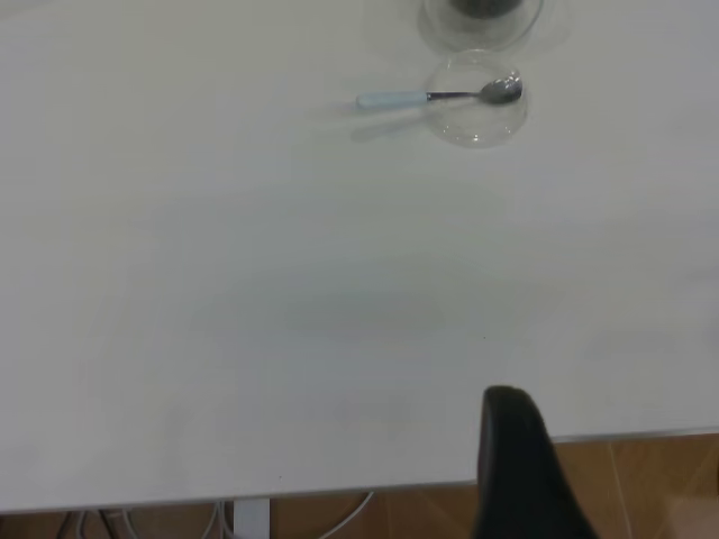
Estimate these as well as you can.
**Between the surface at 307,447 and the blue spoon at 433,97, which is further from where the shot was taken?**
The blue spoon at 433,97

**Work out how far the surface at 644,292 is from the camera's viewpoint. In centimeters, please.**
49.9 cm

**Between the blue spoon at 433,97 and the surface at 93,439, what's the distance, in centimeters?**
36.8 cm

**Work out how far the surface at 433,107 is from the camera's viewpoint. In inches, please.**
22.5 in

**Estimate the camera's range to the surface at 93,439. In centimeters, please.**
46.2 cm

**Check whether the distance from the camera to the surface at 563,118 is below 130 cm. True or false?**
True

